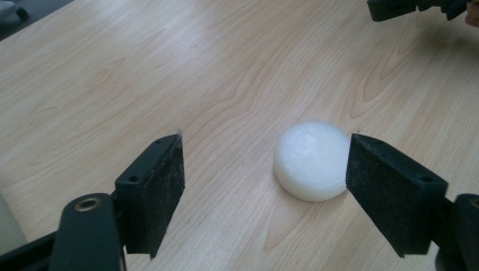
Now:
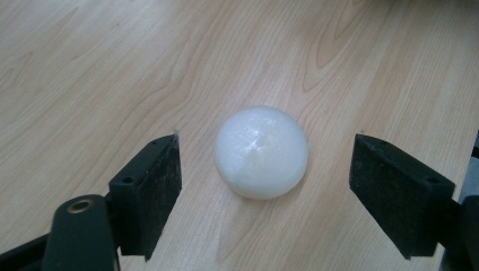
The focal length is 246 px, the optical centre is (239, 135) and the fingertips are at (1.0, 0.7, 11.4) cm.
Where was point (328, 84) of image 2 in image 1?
[373, 114]
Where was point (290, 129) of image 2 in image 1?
[343, 141]
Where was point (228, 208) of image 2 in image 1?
[278, 205]
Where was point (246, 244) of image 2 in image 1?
[292, 239]
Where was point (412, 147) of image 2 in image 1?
[450, 177]
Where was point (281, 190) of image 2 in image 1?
[328, 194]
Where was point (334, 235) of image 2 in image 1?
[373, 243]
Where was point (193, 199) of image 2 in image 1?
[248, 193]
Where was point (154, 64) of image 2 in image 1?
[223, 80]
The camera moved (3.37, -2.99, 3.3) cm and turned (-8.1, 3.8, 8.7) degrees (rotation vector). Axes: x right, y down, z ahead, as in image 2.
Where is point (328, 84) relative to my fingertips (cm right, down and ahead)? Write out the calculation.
In image 1: (373, 114)
Lens distortion: small
Without the rotation = (373, 114) rotated by (8.1, -3.8, -8.7) degrees = (349, 61)
Shift in y = 61 - 84 = -23 px
Pixels from centre = 61 - 135 = -74 px
Depth = (focal length * move down - pixels from centre * move ahead) / shift = (246 * (-2.99) - (-74) * 3.3) / (-23) = (-735.54 - (-244.2)) / (-23) = -491.34 / (-23) = 21.4 cm
Right of the camera = (x - centre x) * depth / focal length = (328 - 239) * 21.4 / 246 = 7.7 cm
Down from the camera = (y - centre y) * depth / focal length = (84 - 135) * 21.4 / 246 = -4.4 cm
Offset = (right, down, depth) - fingertips = (7.7, -4.4, 21.4) - (1.0, 0.7, 11.4) = (6.7, -5.1, 10.0) cm
Between the fingers? no
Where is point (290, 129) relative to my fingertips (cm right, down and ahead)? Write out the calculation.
In image 1: (343, 141)
Lens distortion: small
Without the rotation = (343, 141) rotated by (8.1, -3.8, -8.7) degrees = (322, 92)
Shift in y = 92 - 129 = -37 px
Pixels from centre = 92 - 135 = -43 px
Depth = (focal length * move down - pixels from centre * move ahead) / shift = (246 * (-2.99) - (-43) * 3.3) / (-37) = (-735.54 - (-141.9)) / (-37) = -593.64 / (-37) = 16.0 cm
Right of the camera = (x - centre x) * depth / focal length = (290 - 239) * 16.0 / 246 = 3.3 cm
Down from the camera = (y - centre y) * depth / focal length = (129 - 135) * 16.0 / 246 = -0.4 cm
Offset = (right, down, depth) - fingertips = (3.3, -0.4, 16.0) - (1.0, 0.7, 11.4) = (2.3, -1.1, 4.6) cm
Between the fingers? no
